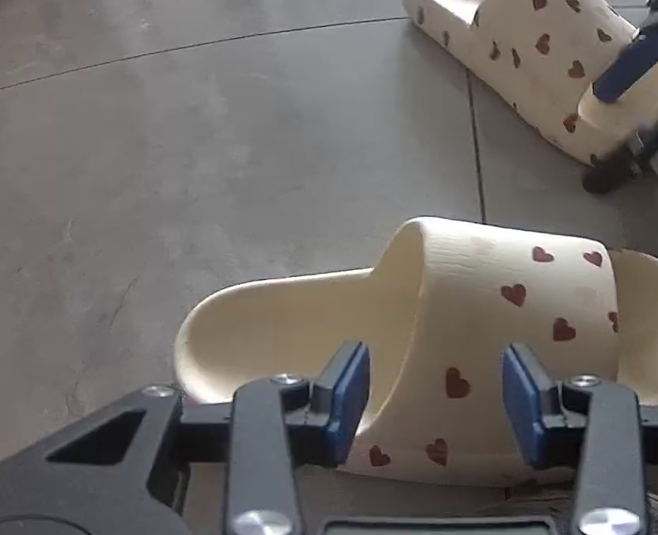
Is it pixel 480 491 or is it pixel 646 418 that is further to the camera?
pixel 480 491

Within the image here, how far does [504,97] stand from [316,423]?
12.57 inches

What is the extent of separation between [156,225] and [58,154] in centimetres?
14.5

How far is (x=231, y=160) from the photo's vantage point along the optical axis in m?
0.391

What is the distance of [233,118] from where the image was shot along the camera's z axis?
0.415 meters

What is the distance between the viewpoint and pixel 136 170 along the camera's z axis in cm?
40.6

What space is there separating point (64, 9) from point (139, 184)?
0.361 meters

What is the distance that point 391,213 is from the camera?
337mm

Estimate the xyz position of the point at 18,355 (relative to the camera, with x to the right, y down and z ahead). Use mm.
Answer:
(-204, 60, 341)

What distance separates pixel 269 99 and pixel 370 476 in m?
0.276

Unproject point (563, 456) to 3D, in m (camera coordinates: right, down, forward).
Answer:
(0.038, 0.033, 0.091)

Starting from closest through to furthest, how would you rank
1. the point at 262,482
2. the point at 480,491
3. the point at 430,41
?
1. the point at 262,482
2. the point at 480,491
3. the point at 430,41

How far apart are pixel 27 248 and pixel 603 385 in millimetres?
404

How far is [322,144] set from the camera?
0.380 meters

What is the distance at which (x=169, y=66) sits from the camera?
472 millimetres

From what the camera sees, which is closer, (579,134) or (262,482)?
(262,482)

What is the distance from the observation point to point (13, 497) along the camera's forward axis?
0.066 m

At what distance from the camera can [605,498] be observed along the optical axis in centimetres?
6.1

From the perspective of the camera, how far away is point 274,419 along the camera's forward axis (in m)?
0.088

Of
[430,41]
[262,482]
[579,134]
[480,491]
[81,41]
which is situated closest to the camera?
[262,482]

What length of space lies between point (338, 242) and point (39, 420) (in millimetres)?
211

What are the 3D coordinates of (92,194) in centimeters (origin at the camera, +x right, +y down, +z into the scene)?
(-17.6, -4.9, 40.4)

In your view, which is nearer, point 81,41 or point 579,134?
point 579,134
